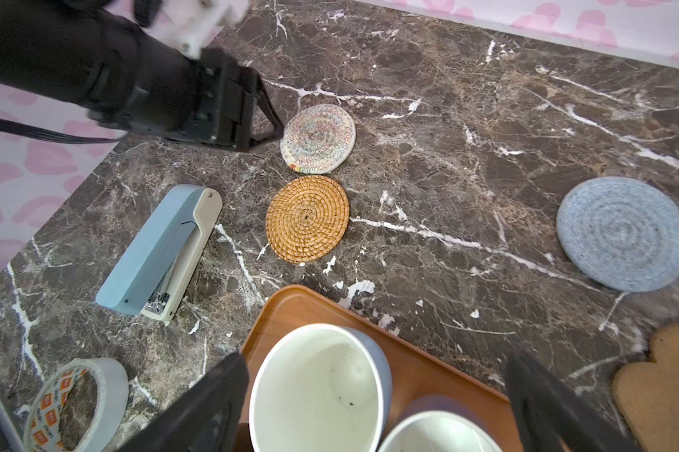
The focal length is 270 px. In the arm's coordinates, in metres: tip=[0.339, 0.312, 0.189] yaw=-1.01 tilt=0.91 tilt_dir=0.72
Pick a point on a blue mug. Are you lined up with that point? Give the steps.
Blue mug: at (321, 384)
Going straight down, the gripper lands at: (408, 351)
Error right in the image ≈ -0.079 m
Error up in the image ≈ -0.024 m
Image right, in the arm's axes = (cos(yaw), sin(yaw)) = (cos(-1.01), sin(-1.01)) = (0.532, -0.847)
Image up, in the arm's axes = (-sin(yaw), cos(yaw)) = (0.847, 0.532)
Move = error right × image right + error up × image up = -0.079 × (0.532, -0.847) + (-0.024) × (0.847, 0.532) = (-0.062, 0.054) m
Goal = tip + move = (0.339, 0.312) + (-0.062, 0.054) = (0.277, 0.366) m
Distance to move = √((-0.062)² + 0.054²) = 0.082 m
Lined up (within 0.02 m)? 0.082 ≥ 0.02, so no
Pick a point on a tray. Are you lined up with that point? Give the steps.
Tray: at (301, 301)
Going straight down, the gripper lands at: (408, 351)
Error right in the image ≈ -0.112 m
Error up in the image ≈ 0.046 m
Image right, in the arm's axes = (cos(yaw), sin(yaw)) = (cos(-1.01), sin(-1.01)) = (0.532, -0.847)
Image up, in the arm's axes = (-sin(yaw), cos(yaw)) = (0.847, 0.532)
Move = error right × image right + error up × image up = -0.112 × (0.532, -0.847) + 0.046 × (0.847, 0.532) = (-0.021, 0.119) m
Goal = tip + move = (0.339, 0.312) + (-0.021, 0.119) = (0.318, 0.431) m
Distance to move = √((-0.021)² + 0.119²) = 0.121 m
Lined up (within 0.02 m)? 0.121 ≥ 0.02, so no
